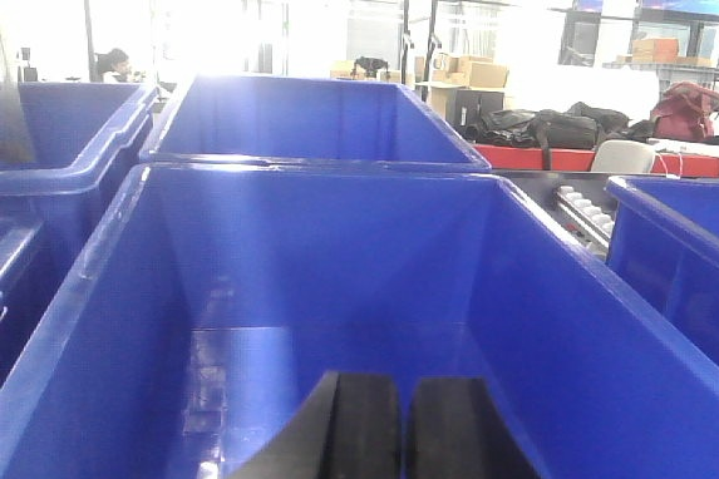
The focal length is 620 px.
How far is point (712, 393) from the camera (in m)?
0.319
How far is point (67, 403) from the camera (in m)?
0.301
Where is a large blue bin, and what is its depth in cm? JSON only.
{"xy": [255, 119], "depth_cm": 97.8}
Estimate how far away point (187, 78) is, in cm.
89.3
